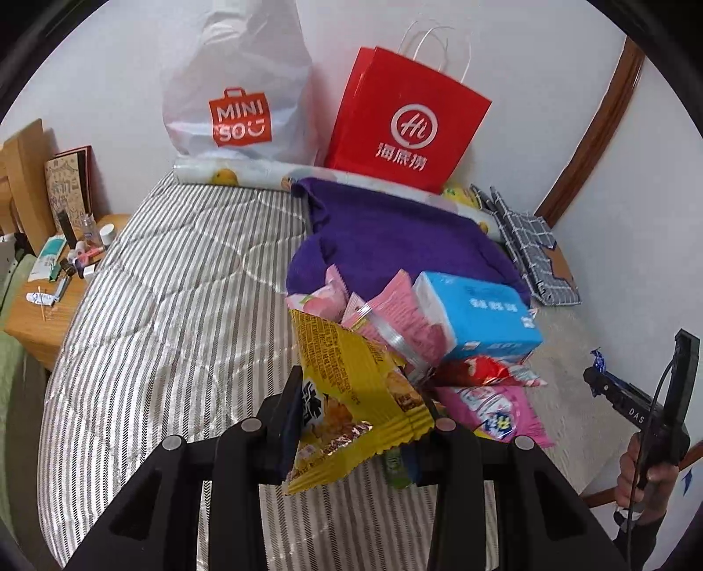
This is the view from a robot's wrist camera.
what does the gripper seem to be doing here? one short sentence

it's picking up or moving a yellow snack packet over the bed.

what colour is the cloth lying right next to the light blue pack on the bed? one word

purple

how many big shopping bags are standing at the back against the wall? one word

two

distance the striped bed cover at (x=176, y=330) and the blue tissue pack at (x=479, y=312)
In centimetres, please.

27.4 centimeters.

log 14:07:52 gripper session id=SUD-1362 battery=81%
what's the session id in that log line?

SUD-1362

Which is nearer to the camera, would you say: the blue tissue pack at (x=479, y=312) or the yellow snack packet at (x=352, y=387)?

The yellow snack packet.

